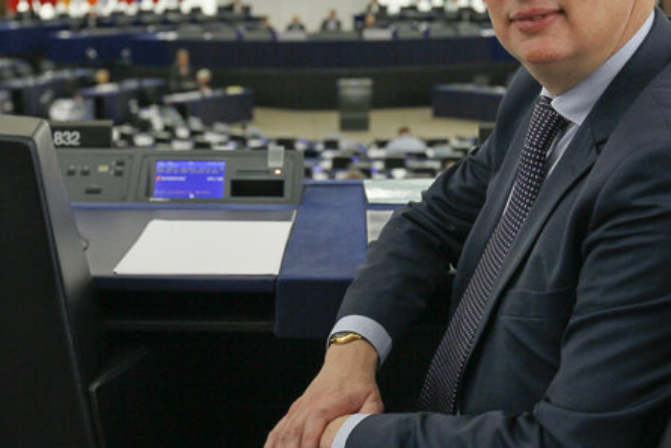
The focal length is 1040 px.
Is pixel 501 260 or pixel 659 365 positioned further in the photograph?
pixel 501 260

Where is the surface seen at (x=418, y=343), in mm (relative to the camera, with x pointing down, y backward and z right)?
(267, -2350, 187)

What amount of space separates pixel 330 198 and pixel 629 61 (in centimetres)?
121

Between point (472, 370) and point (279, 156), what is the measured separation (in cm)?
117

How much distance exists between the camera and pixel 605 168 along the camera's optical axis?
49.6 inches

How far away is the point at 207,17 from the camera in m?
20.1

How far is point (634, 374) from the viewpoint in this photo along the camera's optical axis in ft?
3.83

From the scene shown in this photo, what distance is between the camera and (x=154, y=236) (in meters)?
2.15

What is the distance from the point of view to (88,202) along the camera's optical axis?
2.45 metres

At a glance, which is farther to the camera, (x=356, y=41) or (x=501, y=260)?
(x=356, y=41)

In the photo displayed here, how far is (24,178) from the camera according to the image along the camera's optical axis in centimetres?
136

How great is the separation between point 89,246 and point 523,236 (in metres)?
0.99

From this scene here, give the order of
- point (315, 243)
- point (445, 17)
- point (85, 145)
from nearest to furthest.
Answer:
point (315, 243), point (85, 145), point (445, 17)

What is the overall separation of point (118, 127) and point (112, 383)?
9215 millimetres

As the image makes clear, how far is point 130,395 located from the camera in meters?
1.72

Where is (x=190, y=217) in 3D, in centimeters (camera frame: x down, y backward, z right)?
(-1, -234, -32)

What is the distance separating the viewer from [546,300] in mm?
1321

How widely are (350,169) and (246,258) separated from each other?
18.5ft

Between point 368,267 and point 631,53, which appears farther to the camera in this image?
point 368,267

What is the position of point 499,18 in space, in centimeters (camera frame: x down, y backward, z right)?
(-29, -145, 23)

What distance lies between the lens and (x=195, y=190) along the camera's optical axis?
97.6 inches

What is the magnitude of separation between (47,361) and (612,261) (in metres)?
0.80

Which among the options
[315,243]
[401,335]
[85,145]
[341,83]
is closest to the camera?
[401,335]
